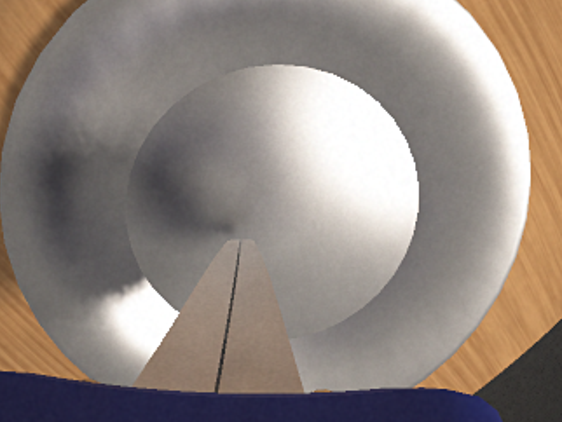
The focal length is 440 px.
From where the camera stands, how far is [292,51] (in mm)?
132

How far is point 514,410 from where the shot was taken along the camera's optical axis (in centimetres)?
169.2

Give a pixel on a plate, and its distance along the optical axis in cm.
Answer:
(273, 147), 14.5 cm

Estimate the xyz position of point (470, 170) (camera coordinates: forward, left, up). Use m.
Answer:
(0.150, -0.069, 0.014)

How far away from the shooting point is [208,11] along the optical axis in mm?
118

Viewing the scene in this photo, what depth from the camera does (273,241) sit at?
157 millimetres

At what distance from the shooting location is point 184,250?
0.15 m

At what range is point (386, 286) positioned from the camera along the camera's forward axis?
0.17m

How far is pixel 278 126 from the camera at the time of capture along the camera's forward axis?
14.3cm

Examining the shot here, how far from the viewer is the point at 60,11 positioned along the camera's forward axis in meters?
0.12
